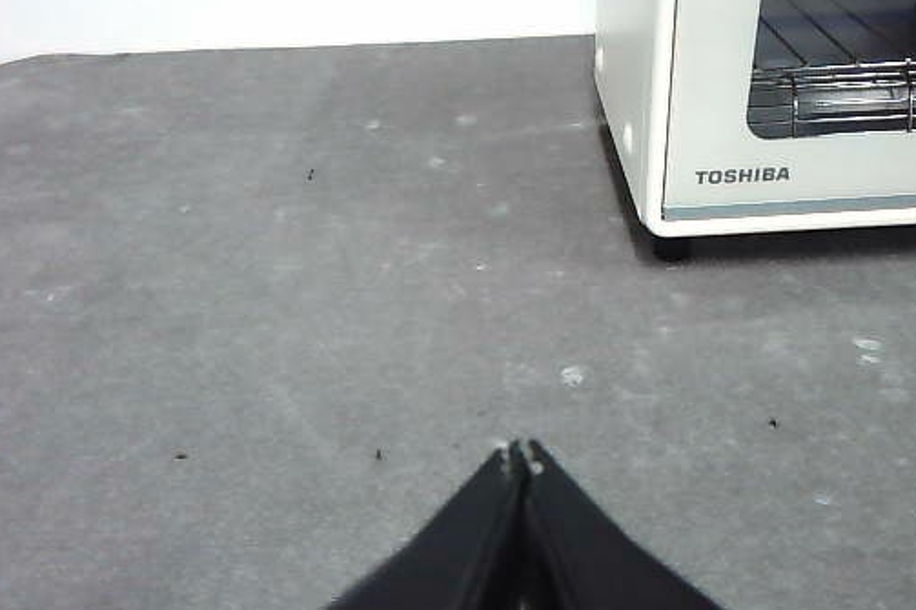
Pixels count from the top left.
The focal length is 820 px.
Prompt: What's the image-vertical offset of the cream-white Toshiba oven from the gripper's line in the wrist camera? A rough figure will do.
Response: 0.03 metres up

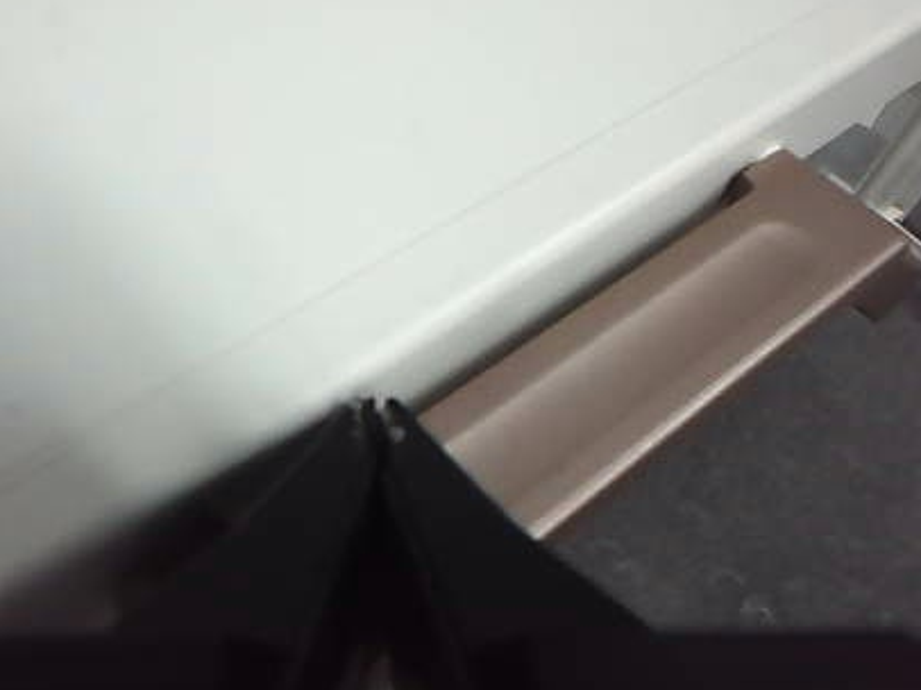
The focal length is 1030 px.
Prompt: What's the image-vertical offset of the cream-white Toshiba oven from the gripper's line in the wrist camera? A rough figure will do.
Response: 0.04 metres up

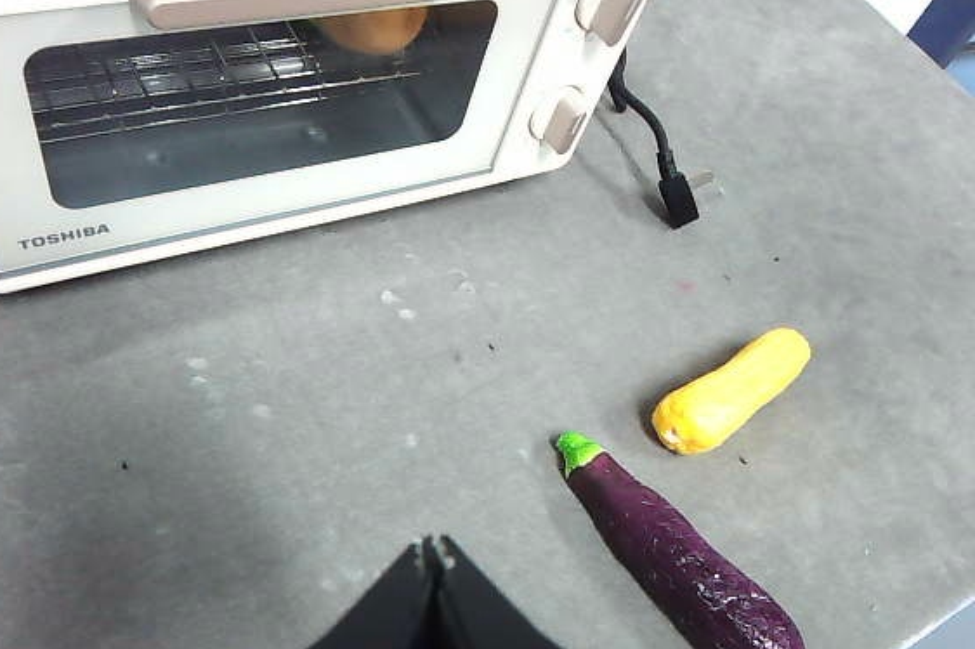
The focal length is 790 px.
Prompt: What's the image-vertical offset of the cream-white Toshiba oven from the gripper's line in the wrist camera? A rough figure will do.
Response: 0.06 metres up

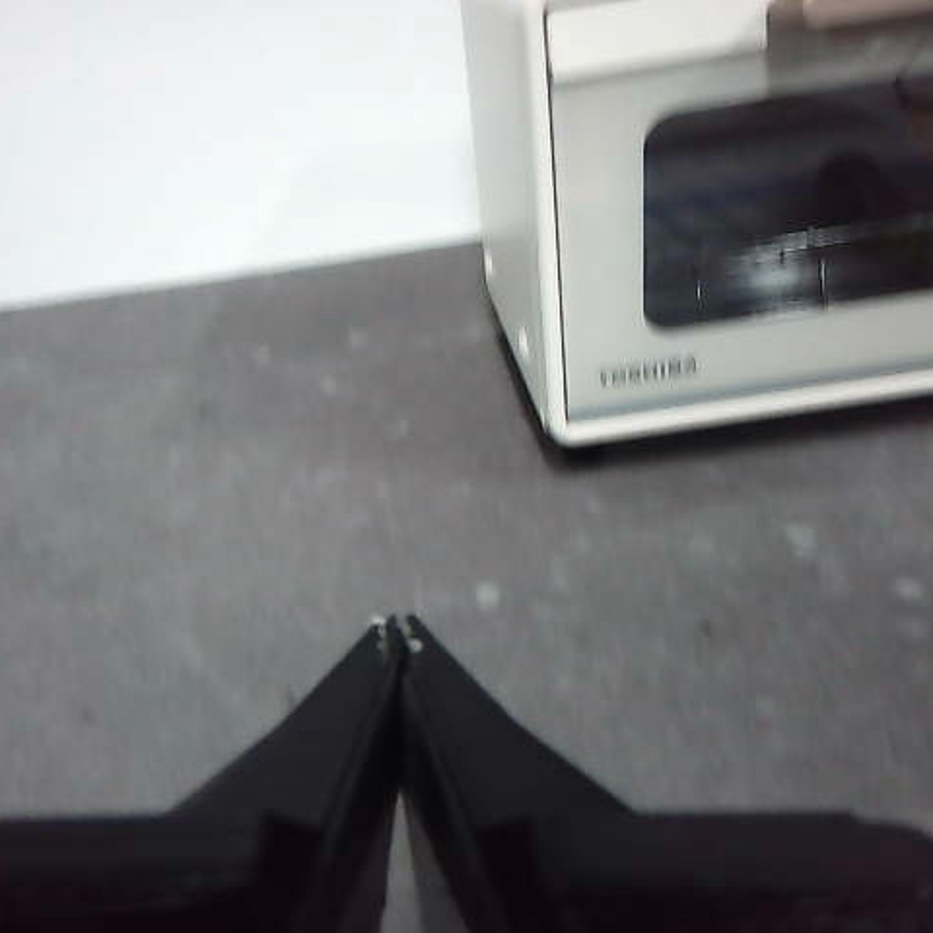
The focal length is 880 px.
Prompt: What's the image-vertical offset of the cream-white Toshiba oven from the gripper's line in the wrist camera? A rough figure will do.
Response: 0.05 metres up

